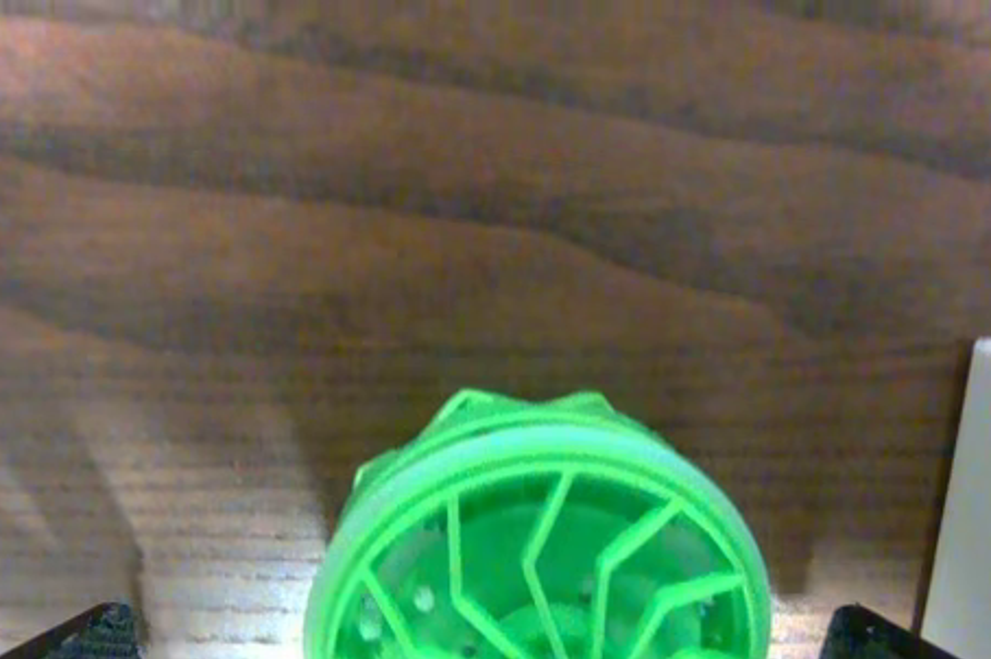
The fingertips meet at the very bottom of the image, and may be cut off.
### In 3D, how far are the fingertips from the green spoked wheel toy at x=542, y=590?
0.022m

